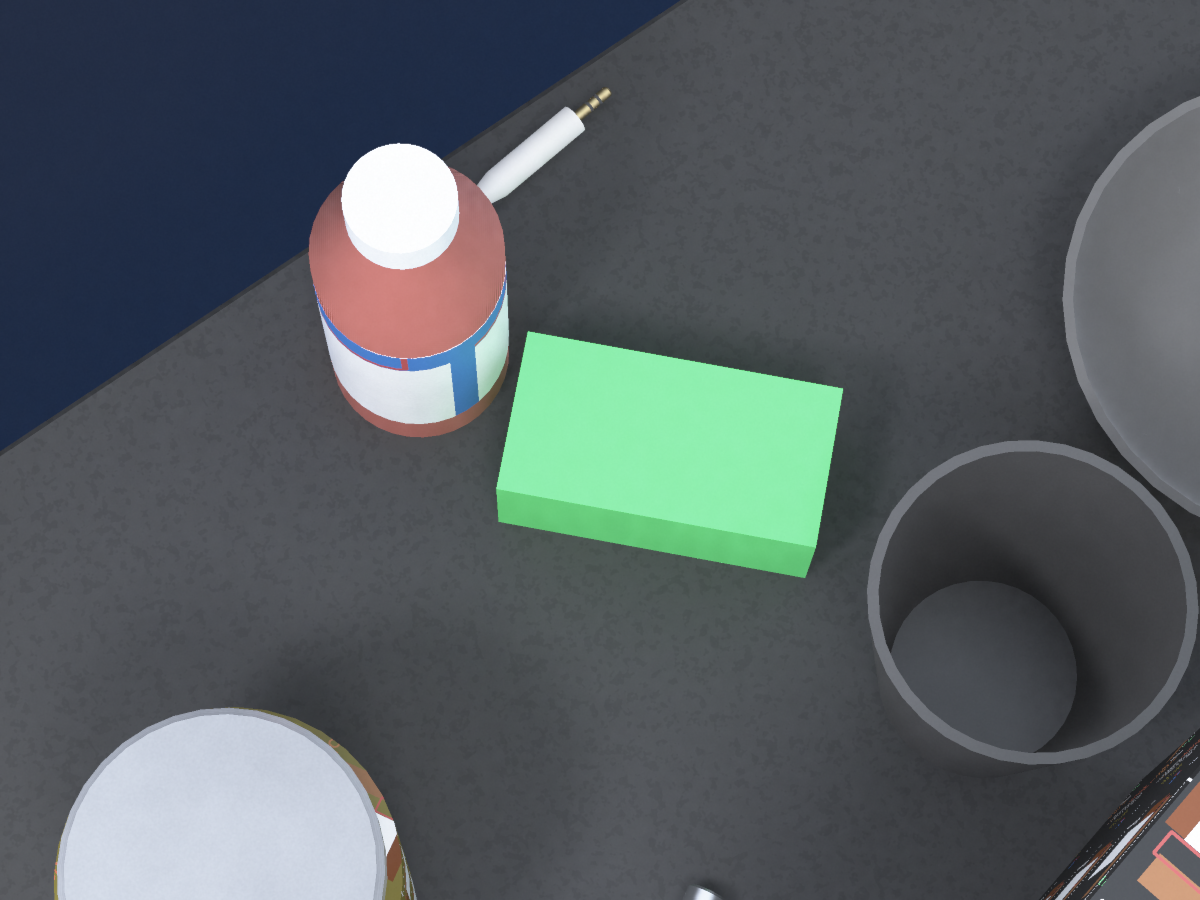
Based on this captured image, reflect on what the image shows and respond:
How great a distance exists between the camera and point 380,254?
811mm

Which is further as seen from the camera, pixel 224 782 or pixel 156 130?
pixel 156 130

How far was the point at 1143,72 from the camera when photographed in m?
0.969

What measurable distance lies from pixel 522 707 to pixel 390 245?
0.555 ft

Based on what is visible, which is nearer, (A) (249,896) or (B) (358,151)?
(A) (249,896)

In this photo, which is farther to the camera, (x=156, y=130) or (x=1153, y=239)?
(x=156, y=130)

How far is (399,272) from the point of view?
82.4 cm

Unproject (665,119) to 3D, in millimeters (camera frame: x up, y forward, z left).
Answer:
(101, 963, -20)

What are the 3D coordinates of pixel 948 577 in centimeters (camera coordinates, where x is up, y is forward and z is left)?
(-3.7, 91.4, -10.1)

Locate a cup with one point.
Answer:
[1027, 609]

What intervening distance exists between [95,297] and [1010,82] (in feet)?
1.685

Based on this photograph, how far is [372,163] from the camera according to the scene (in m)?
0.813

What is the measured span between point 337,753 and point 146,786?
0.048 metres

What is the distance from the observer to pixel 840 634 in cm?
92.1

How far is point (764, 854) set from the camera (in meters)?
0.904

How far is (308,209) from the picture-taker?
1421mm

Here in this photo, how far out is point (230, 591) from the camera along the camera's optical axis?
0.922m

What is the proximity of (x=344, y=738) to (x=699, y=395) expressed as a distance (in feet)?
0.470

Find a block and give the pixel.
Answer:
(668, 454)
